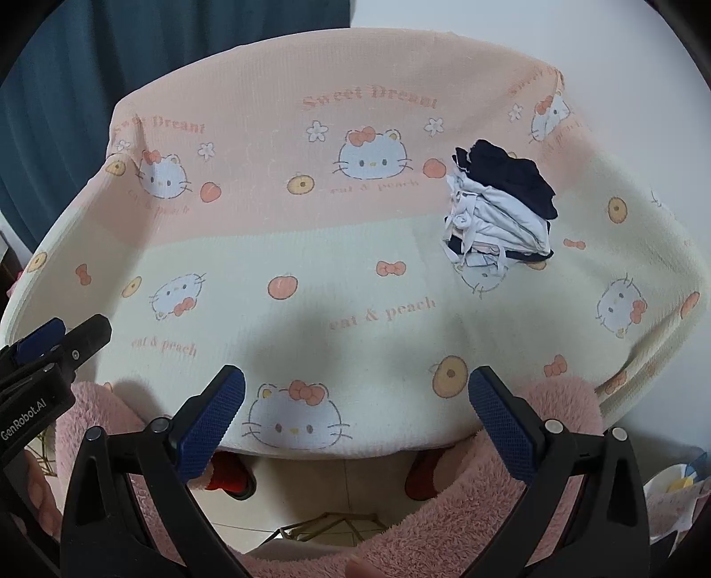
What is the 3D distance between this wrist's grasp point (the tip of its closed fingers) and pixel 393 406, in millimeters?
243

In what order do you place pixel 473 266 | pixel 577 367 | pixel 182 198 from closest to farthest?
pixel 577 367, pixel 473 266, pixel 182 198

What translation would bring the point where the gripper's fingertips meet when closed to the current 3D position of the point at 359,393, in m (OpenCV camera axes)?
(0.007, 0.095, 0.224)

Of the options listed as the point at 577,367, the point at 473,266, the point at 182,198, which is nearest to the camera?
the point at 577,367

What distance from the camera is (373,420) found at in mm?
330

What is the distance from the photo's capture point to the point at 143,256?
550 mm

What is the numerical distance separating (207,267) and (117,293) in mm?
273

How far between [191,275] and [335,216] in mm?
336

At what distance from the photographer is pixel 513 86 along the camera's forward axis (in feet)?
1.586

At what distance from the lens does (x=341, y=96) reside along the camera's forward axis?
537mm

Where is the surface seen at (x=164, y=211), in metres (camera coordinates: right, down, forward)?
(-0.554, -0.246, 0.636)

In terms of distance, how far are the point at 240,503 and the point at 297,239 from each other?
719mm

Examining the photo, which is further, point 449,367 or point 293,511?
point 293,511

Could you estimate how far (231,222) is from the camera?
59.6 cm

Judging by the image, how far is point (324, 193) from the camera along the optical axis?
634mm

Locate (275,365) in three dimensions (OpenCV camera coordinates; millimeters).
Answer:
(-115, 103, 384)

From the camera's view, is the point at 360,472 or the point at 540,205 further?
the point at 360,472

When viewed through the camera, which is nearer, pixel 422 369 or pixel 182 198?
pixel 422 369

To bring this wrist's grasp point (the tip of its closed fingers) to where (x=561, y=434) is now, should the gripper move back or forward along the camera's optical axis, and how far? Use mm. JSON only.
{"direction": "back", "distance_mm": 72}

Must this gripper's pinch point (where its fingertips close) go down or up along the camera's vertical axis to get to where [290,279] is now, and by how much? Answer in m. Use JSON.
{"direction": "up", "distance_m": 0.064}

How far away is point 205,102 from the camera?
0.503m

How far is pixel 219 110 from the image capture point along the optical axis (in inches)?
20.68

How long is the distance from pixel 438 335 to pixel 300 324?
214 millimetres

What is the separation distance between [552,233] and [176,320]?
82.1 centimetres

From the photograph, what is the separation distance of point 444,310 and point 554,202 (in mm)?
470

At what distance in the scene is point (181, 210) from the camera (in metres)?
0.643

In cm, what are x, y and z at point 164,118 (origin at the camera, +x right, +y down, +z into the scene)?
(-52.5, -49.4, 50.4)
